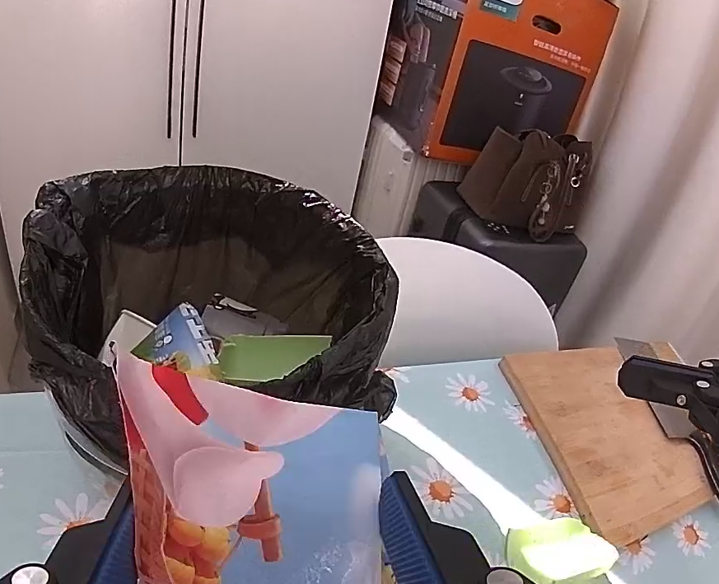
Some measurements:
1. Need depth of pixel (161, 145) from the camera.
1.170 metres
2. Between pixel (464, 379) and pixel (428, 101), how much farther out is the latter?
0.577 metres
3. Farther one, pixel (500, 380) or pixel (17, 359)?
pixel (17, 359)
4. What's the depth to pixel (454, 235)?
1.140 metres
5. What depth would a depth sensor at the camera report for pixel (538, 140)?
0.991 metres
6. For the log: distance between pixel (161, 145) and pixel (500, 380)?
1.009 metres
